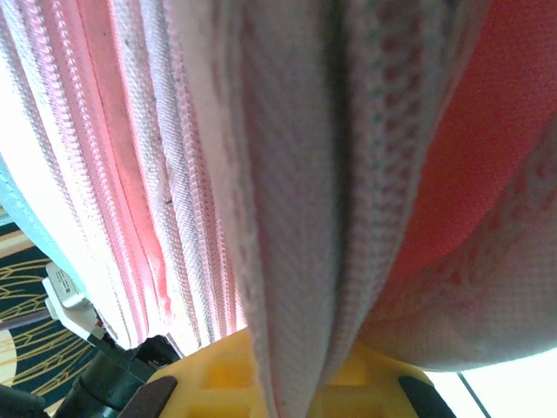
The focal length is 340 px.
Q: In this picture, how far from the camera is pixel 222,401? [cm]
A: 5.8cm
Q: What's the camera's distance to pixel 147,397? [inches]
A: 2.3in
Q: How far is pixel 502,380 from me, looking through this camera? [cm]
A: 18.1cm
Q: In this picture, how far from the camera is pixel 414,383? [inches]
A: 2.4in
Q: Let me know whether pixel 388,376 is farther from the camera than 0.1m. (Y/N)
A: N
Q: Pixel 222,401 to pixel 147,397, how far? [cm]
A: 1.3cm
